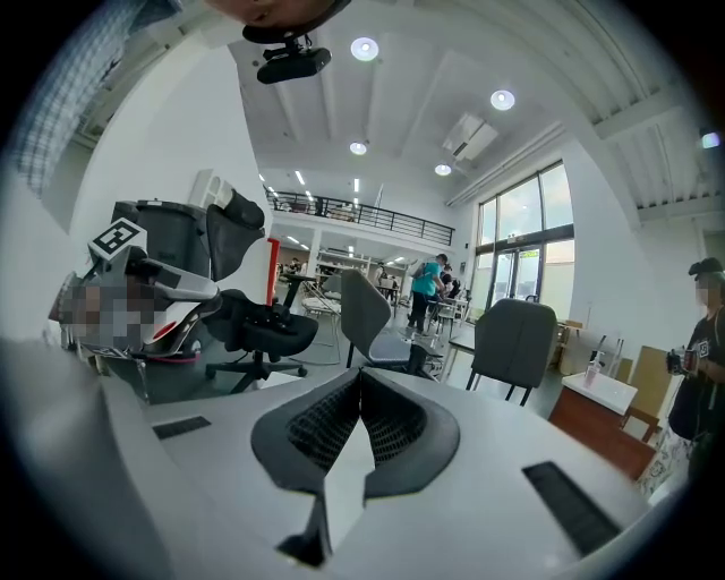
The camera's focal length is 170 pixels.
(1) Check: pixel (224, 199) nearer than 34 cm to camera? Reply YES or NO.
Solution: NO
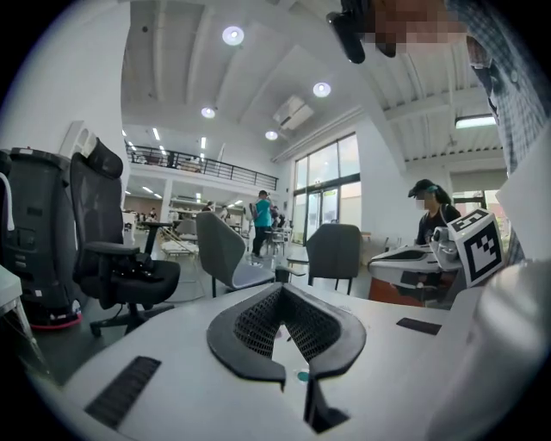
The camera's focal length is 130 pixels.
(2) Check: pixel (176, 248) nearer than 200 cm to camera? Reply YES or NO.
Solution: YES
